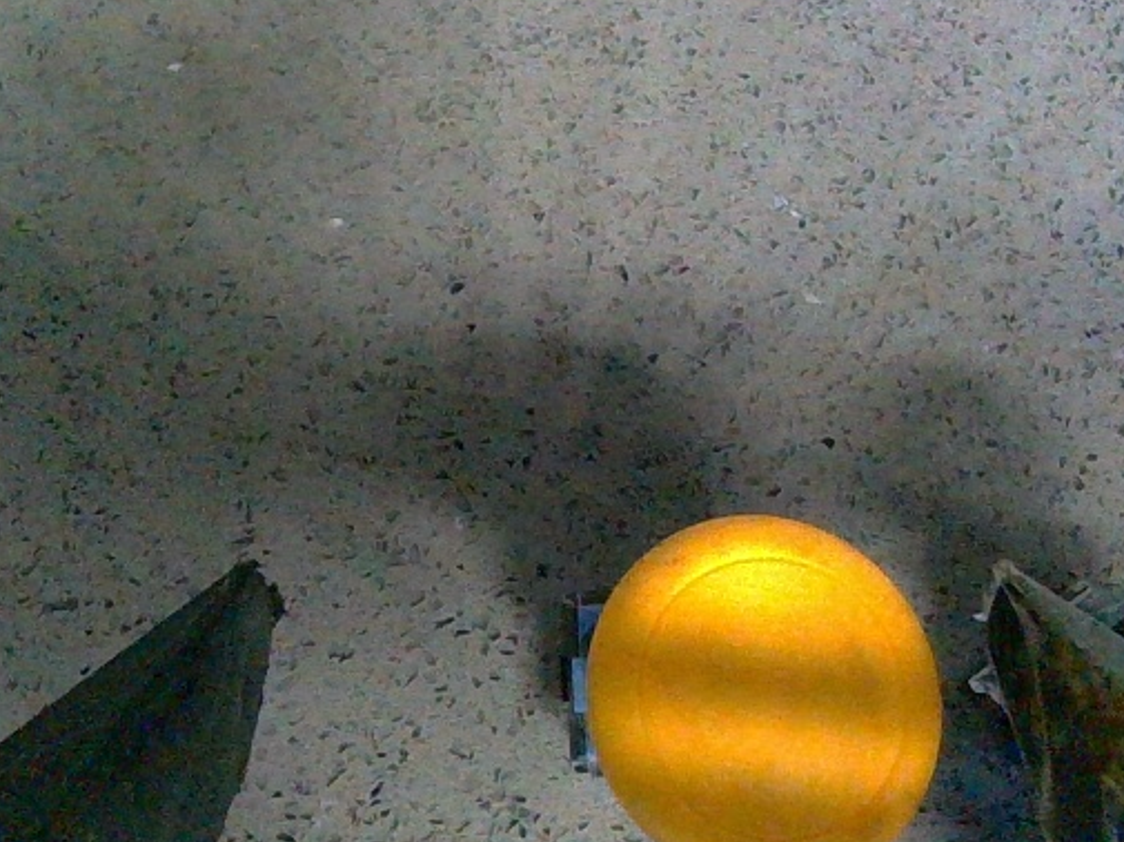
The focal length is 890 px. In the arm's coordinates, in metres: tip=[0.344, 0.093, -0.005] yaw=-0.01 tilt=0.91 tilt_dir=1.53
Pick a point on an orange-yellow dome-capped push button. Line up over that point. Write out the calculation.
Orange-yellow dome-capped push button: at (766, 700)
Where the gripper would land: (620, 598)
Error right in the image ≈ 0.012 m
Error up in the image ≈ -0.012 m
Image right, in the arm's axes = (cos(yaw), sin(yaw)) = (cos(-0.01), sin(-0.01)) = (1.000, -0.010)
Image up, in the arm's axes = (-sin(yaw), cos(yaw)) = (0.010, 1.000)
Move = error right * image right + error up * image up = 0.012 * (1.000, -0.010) + (-0.012) * (0.010, 1.000) = (0.012, -0.012) m
New position = tip + move = (0.344, 0.093) + (0.012, -0.012) = (0.356, 0.081) m
Distance to move = sqrt(0.012^2 + (-0.012)^2) = 0.017 m
Lined up before the move (within 0.02 m)? 0.017 < 0.02, so yes
